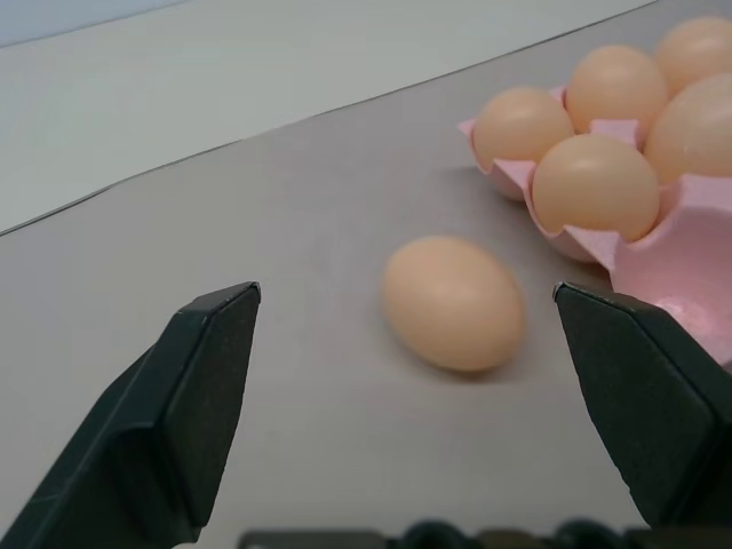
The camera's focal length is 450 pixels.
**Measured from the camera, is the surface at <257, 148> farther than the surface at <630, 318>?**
Yes.

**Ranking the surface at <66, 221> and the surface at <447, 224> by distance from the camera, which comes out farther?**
The surface at <66, 221>.

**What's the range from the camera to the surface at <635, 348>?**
Approximately 74mm.

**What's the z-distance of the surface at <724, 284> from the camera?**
Approximately 137mm.

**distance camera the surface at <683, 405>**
Approximately 63mm.

